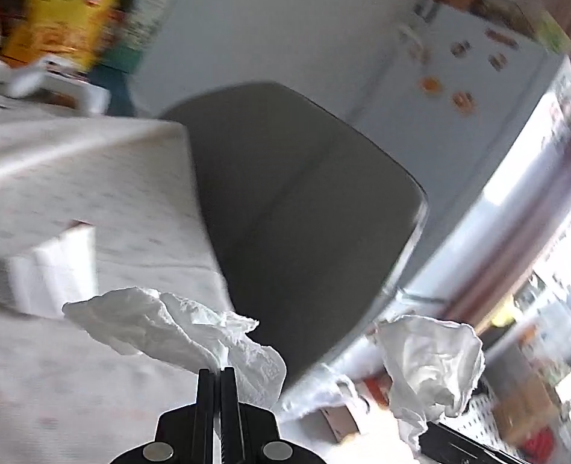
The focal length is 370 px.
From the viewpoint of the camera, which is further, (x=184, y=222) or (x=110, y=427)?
(x=184, y=222)

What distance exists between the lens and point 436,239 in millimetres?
960

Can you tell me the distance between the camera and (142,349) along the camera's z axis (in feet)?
0.396

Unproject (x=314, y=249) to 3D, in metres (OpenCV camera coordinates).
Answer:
(0.038, 0.023, 0.496)

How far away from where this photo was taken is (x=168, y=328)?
0.392 feet

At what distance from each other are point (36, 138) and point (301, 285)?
0.361 metres

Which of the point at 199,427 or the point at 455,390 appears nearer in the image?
the point at 199,427

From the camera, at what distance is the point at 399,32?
108.4 cm

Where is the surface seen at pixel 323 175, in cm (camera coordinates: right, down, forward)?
(5.9, -8.6, 55.5)

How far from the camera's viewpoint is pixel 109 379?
0.596 feet

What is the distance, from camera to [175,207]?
0.382 meters

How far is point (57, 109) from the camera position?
0.418 meters

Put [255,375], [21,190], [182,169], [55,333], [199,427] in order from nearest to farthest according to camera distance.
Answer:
1. [199,427]
2. [255,375]
3. [55,333]
4. [21,190]
5. [182,169]

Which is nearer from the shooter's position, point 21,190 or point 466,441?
point 466,441

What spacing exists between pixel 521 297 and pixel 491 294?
55.5cm

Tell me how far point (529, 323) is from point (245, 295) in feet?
8.350

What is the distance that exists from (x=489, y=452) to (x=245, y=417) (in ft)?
0.522

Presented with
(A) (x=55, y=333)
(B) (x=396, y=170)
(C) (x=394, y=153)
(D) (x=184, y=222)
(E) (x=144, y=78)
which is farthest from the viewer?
(C) (x=394, y=153)

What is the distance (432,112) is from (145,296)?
1072 mm

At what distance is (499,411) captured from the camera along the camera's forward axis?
2131 millimetres

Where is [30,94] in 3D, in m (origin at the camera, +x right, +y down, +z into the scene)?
(-0.350, -0.215, 0.416)

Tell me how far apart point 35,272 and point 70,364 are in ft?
0.189

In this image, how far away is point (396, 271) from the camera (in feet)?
1.414
